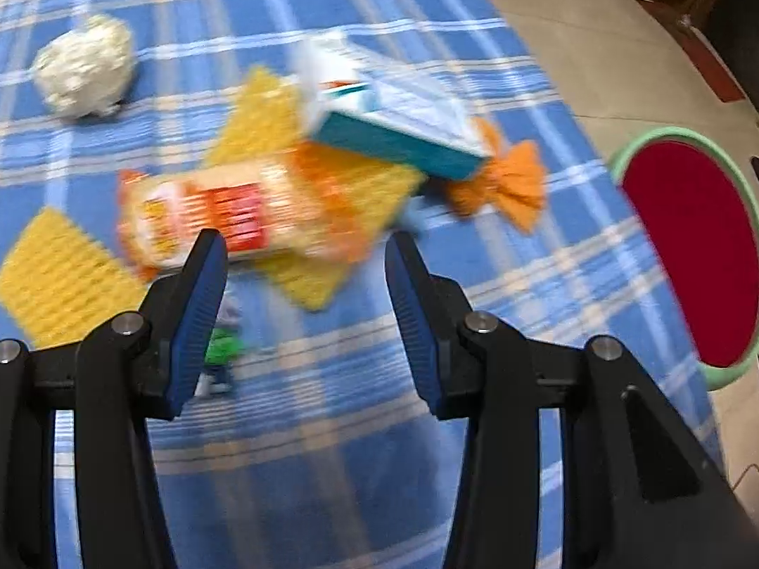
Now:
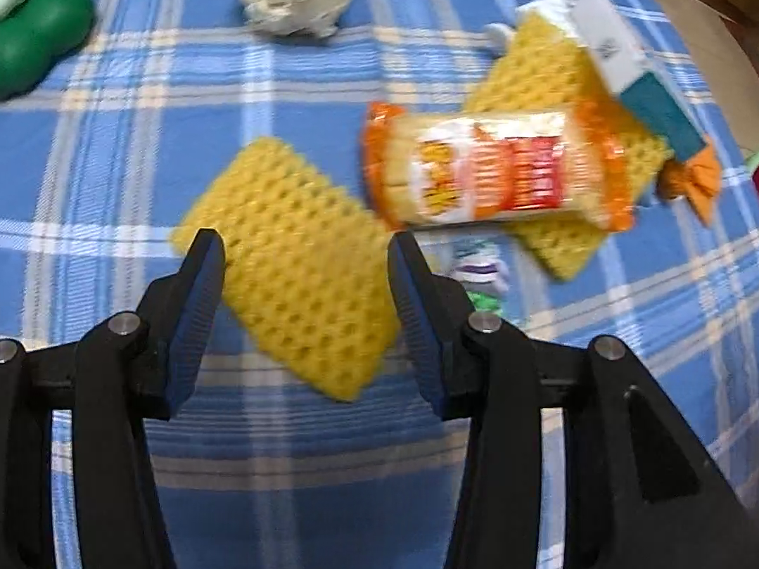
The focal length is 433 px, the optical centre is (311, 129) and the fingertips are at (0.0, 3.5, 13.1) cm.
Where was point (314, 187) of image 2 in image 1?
[78, 243]
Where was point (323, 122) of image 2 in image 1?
[99, 188]
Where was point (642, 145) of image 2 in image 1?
[382, 174]
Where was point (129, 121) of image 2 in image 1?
out of view
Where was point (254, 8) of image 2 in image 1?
[49, 101]
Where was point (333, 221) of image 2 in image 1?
[92, 269]
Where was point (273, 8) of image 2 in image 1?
[62, 99]
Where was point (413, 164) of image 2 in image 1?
[139, 220]
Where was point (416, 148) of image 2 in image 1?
[140, 206]
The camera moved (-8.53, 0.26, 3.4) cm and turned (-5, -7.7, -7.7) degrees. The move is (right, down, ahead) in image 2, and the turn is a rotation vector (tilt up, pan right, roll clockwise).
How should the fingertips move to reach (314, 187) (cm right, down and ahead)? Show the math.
In image 1: (78, 243)
Lens distortion: too large to triangulate
Depth ≈ 14.7 cm
Right of the camera = (x - centre x) * depth / focal length = (314 - 311) * 14.7 / 433 = 0.1 cm
Down from the camera = (y - centre y) * depth / focal length = (187 - 129) * 14.7 / 433 = 2.0 cm
From the fingertips = (right, down, depth) - fingertips = (0.1, 2.0, 14.7) - (0.0, 3.5, 13.1) = (0.1, -1.5, 1.6) cm
Between the fingers? no
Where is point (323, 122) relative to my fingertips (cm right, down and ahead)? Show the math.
In image 1: (99, 188)
Lens distortion: too large to triangulate
Depth ≈ 18.3 cm
Right of the camera = (x - centre x) * depth / focal length = (323 - 311) * 18.3 / 433 = 0.5 cm
Down from the camera = (y - centre y) * depth / focal length = (122 - 129) * 18.3 / 433 = -0.3 cm
From the fingertips = (right, down, depth) - fingertips = (0.5, -0.3, 18.3) - (0.0, 3.5, 13.1) = (0.5, -3.8, 5.2) cm
Between the fingers? no
